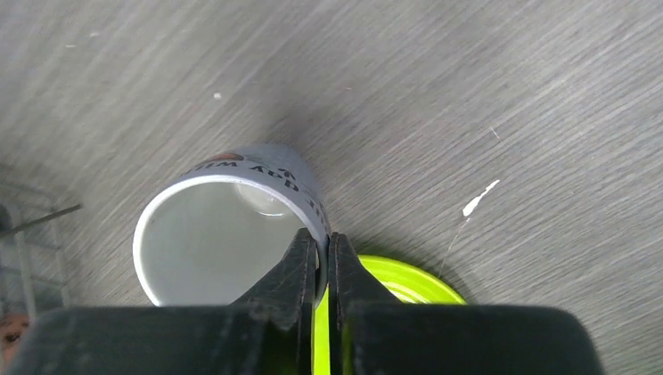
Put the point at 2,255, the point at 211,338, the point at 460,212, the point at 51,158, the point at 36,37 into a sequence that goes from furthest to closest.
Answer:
the point at 2,255 → the point at 51,158 → the point at 36,37 → the point at 460,212 → the point at 211,338

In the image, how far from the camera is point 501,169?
207 millimetres

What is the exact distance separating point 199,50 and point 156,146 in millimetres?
70

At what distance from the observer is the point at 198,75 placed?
0.235 metres

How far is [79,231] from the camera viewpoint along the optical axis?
0.291 meters

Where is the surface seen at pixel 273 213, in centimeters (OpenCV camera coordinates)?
(-2.9, 1.3, 19.1)

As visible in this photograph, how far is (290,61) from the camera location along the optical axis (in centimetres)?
22.0

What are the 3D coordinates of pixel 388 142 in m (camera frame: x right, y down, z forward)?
(0.032, -0.025, 0.218)

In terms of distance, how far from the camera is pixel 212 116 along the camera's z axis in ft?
0.785

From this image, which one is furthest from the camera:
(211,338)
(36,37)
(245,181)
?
(36,37)

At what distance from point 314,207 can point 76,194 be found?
0.235 meters

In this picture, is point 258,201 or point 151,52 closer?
point 258,201

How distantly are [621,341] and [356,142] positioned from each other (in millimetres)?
190

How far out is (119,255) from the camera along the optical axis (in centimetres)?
28.7

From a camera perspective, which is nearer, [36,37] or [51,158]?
[36,37]

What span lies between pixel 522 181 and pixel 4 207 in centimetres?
37.7

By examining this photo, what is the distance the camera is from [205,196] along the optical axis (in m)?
0.163

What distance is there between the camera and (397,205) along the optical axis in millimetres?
226

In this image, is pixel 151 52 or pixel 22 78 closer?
pixel 151 52

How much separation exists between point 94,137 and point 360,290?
9.93 inches

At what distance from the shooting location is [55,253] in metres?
0.303

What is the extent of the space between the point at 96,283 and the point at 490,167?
11.83 inches

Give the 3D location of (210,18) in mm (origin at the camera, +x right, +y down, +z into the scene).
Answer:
(-70, -98, 224)
